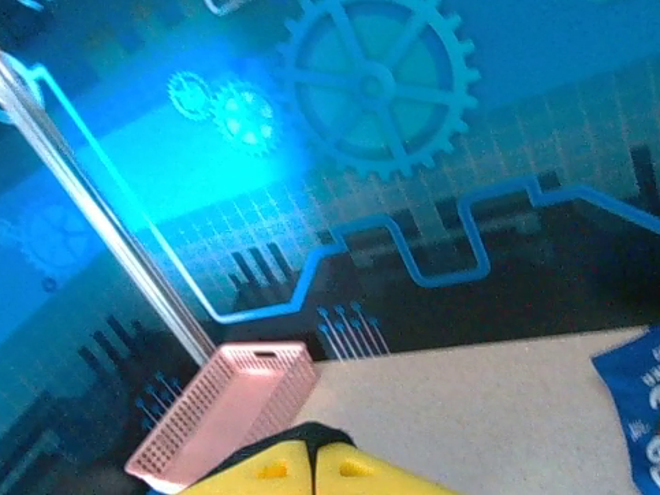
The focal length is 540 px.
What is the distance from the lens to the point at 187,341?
1177 mm

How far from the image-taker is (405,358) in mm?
1004

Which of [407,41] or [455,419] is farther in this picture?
[455,419]

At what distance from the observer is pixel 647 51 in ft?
2.051

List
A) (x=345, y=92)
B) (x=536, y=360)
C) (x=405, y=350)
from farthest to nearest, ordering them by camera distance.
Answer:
(x=405, y=350) > (x=536, y=360) > (x=345, y=92)

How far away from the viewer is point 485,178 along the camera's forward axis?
0.774m

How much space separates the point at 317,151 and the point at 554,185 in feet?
1.130

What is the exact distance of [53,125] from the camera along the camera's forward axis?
0.978 metres

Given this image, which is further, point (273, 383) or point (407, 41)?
point (273, 383)

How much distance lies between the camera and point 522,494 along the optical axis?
68.0 cm

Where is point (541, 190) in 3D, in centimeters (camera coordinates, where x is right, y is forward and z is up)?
(29.4, 75.8, 7.8)

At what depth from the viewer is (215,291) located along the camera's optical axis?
1105 mm

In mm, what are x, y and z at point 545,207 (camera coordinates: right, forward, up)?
(304, 769, 56)

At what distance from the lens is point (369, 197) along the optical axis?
33.64 inches

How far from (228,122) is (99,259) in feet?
1.340

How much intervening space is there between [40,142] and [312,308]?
592 millimetres

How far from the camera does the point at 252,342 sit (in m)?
1.152

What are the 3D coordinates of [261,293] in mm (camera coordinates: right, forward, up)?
(-137, 1062, -92)

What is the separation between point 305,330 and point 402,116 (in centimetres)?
49.5

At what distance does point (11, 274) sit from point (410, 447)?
0.727 meters

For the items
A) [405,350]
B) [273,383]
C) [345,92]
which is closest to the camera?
[345,92]

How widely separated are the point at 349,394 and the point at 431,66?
590 mm

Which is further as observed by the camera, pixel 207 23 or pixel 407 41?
pixel 207 23
